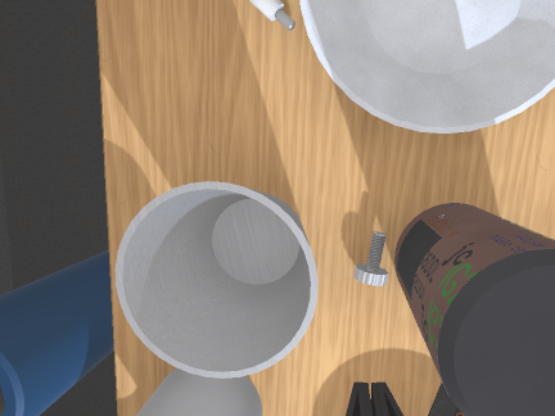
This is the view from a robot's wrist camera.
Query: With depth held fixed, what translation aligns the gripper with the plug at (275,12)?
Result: left by 4.2 cm, then up by 13.7 cm
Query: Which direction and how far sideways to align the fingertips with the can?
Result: right by 4.7 cm
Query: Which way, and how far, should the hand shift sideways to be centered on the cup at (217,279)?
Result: left by 7.7 cm
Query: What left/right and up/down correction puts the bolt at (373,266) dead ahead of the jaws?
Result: right by 1.2 cm, then up by 0.1 cm
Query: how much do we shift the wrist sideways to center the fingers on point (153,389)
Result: left by 12.8 cm
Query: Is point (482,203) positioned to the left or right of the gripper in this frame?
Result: right
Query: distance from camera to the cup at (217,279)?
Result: 24.2 cm
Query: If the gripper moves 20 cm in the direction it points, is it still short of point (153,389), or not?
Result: nope
